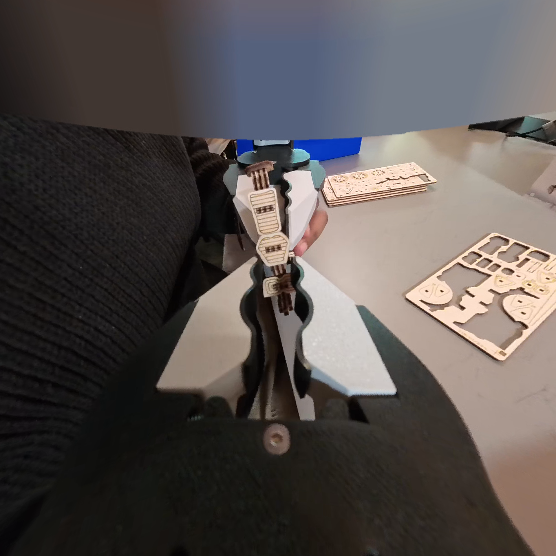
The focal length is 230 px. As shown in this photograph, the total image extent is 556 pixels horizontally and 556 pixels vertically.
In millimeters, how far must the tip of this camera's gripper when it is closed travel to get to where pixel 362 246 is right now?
209

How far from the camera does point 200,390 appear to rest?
2.48 inches

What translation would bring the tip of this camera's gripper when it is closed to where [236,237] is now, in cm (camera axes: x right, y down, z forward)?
(-7.0, -5.4, 24.0)

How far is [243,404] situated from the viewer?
20.5cm

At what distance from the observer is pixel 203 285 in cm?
28.0

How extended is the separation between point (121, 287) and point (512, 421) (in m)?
0.284

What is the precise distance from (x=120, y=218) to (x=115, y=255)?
0.029m

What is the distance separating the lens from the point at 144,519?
4.0 cm

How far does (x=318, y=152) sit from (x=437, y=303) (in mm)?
446

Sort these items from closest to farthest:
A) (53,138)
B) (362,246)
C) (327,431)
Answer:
(327,431)
(53,138)
(362,246)

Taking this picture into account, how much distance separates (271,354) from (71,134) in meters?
0.221

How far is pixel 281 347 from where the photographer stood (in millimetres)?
240

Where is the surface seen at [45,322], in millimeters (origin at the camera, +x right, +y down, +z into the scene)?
(-108, 20, 108)

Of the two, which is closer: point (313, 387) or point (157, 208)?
point (313, 387)

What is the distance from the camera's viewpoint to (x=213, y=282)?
0.999ft

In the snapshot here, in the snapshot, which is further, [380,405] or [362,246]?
[362,246]

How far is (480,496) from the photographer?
0.045 m

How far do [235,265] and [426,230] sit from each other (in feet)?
0.902

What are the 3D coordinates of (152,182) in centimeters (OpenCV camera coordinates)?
(-10.3, -7.8, 19.1)

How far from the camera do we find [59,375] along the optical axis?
0.112 metres

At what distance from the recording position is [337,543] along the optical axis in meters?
0.038

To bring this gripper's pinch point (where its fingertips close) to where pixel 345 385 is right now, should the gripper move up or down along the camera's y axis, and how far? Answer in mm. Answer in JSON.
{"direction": "down", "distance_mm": 44}

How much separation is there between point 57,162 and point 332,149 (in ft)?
1.758

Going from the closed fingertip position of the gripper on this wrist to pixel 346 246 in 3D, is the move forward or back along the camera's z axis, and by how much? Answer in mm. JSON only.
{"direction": "forward", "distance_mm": 176}

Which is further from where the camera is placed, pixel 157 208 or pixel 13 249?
pixel 157 208

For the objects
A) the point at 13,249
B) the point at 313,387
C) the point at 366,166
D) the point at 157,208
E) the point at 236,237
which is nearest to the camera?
the point at 313,387

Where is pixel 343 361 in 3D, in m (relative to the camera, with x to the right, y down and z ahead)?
(0.020, 0.025, 0.071)
